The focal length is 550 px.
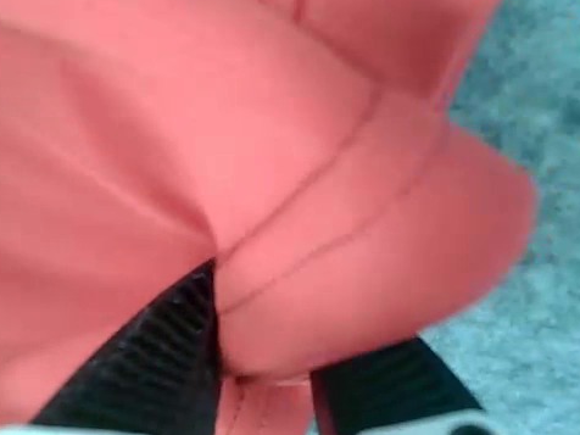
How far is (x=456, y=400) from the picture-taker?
0.294 ft

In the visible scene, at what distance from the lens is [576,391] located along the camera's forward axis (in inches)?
5.34

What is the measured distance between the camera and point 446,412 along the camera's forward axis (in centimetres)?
8.9

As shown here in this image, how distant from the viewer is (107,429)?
8.4 centimetres

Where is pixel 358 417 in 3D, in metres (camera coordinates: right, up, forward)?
(0.011, -0.031, 0.088)

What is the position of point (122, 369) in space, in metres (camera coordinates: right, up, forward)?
(-0.028, -0.026, 0.097)

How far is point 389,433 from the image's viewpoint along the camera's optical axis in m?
0.082

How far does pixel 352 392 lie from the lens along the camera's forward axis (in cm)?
9.3

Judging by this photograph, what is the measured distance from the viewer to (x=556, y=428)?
0.480ft

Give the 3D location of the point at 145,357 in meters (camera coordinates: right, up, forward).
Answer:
(-0.026, -0.025, 0.101)

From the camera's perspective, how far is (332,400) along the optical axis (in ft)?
0.299

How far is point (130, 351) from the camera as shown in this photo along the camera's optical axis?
0.335ft
